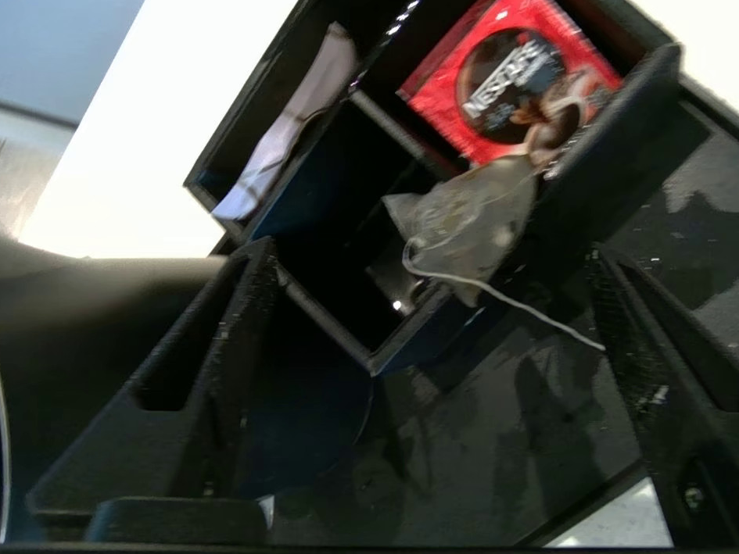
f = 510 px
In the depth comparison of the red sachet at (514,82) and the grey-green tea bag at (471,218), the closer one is the grey-green tea bag.
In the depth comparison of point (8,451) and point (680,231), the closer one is point (8,451).
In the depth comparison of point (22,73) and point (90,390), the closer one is point (90,390).
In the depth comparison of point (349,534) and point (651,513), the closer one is point (651,513).
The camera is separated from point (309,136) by 8.7 inches.
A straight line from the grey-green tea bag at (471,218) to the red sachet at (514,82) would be 3.3 inches long.
